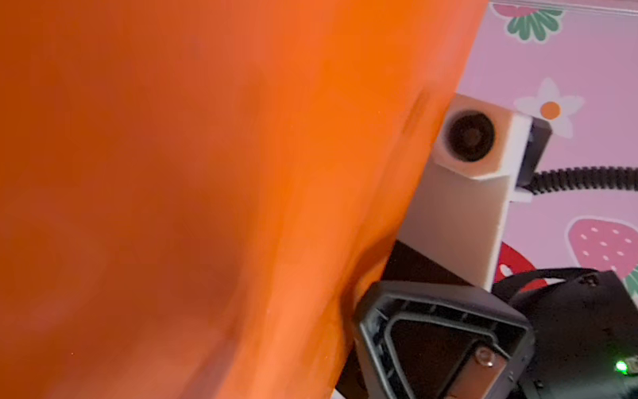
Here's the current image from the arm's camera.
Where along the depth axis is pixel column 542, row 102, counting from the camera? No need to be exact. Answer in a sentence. From where the picture was taken, pixel column 542, row 102 is about 69 cm away.
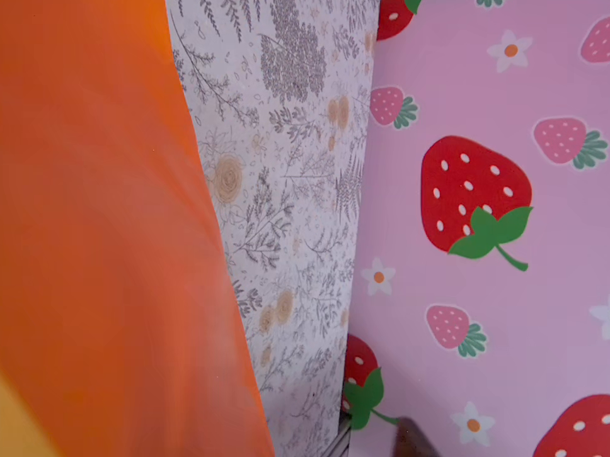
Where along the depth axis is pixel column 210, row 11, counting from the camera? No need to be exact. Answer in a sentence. From where the picture was taken, pixel column 210, row 11 is about 31 cm away.
